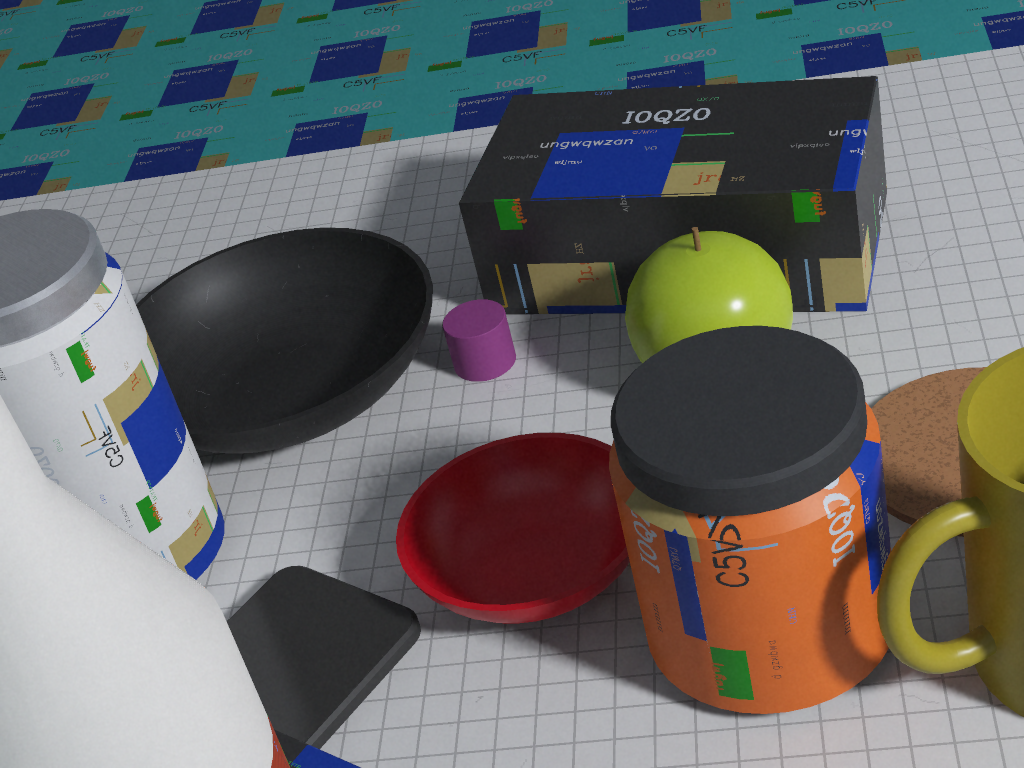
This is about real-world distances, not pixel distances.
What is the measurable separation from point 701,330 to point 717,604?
0.162 m

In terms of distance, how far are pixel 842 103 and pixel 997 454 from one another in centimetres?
24.7

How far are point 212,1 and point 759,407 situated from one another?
8.757 feet

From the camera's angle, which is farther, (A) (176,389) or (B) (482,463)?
(A) (176,389)

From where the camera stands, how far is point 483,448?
67.2cm

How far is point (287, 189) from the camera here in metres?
0.925

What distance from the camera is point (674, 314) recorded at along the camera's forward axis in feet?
2.214

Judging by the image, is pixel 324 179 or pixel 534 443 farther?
pixel 324 179

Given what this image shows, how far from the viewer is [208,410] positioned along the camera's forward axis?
2.527ft

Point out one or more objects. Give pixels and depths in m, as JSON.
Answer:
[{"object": "bowl", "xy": [516, 529], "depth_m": 0.665}, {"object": "jar", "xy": [753, 516], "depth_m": 0.518}]

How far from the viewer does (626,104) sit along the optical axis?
792 mm

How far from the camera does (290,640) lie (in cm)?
63.6

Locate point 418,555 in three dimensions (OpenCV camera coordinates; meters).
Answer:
(-0.035, 0.065, 0.644)

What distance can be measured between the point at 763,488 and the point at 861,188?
0.807 ft

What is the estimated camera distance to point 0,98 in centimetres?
289.5

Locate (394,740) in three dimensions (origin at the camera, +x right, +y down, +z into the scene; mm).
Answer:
(-41, 125, 598)

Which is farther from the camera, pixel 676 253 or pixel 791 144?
pixel 791 144

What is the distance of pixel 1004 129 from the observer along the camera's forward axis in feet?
2.713
